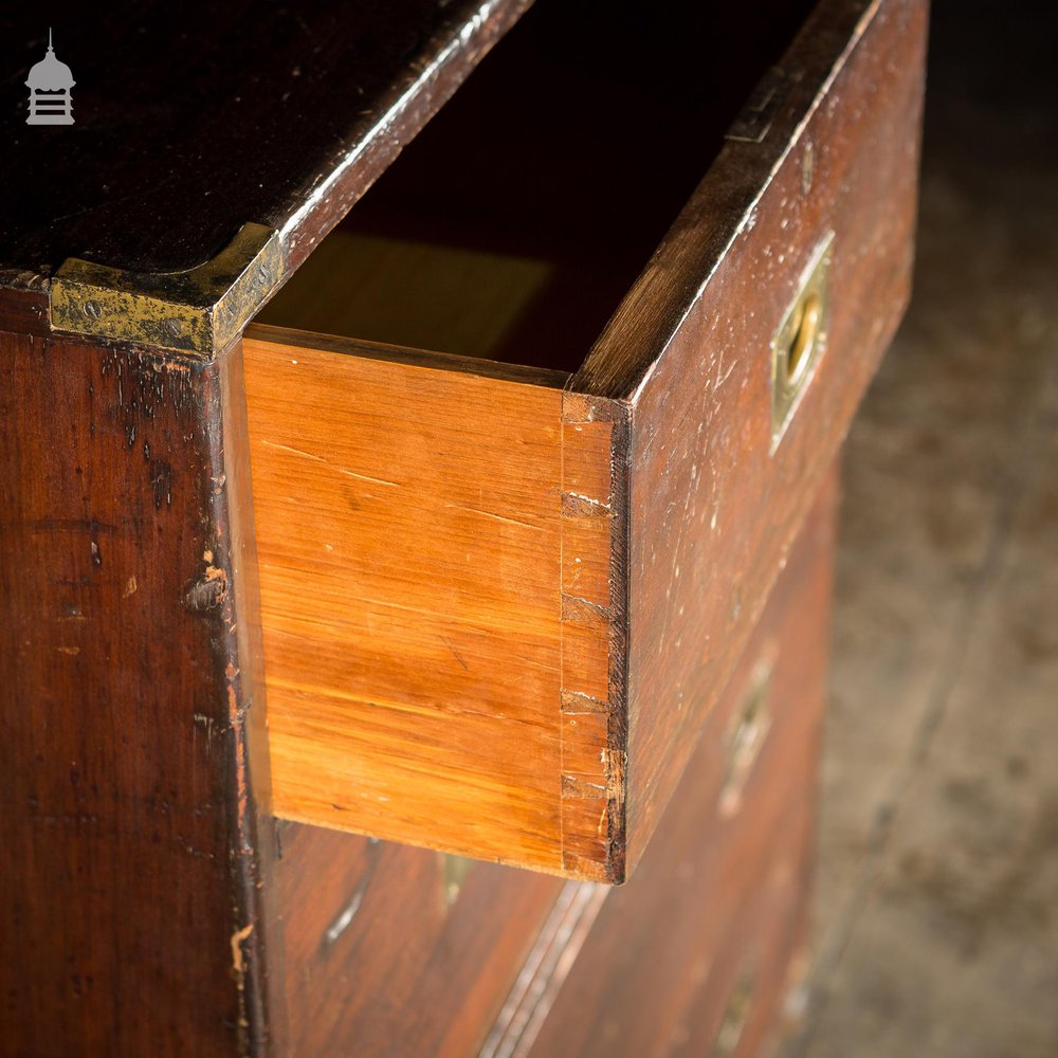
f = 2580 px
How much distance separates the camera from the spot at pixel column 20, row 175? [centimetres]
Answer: 79.6
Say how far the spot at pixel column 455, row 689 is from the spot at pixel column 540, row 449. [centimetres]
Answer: 9.5
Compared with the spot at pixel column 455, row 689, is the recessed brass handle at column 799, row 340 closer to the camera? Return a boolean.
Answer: False
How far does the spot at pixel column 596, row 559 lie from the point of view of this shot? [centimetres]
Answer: 79.3
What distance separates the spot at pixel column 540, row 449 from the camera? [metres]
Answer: 0.783
